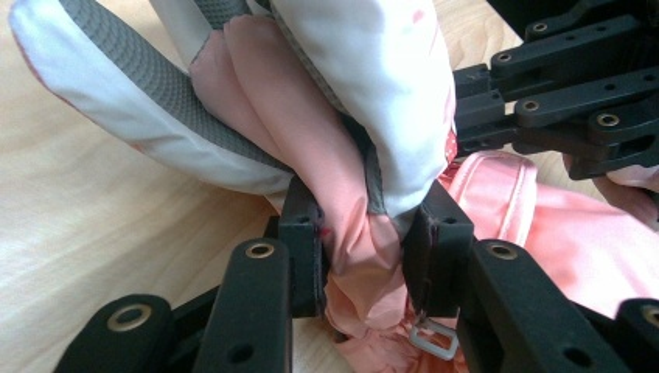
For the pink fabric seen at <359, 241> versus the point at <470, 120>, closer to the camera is the pink fabric seen at <359, 241>.
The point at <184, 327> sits 6.6 centimeters from the camera.
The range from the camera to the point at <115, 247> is 12.6 centimeters.
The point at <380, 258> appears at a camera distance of 8.9 centimeters.
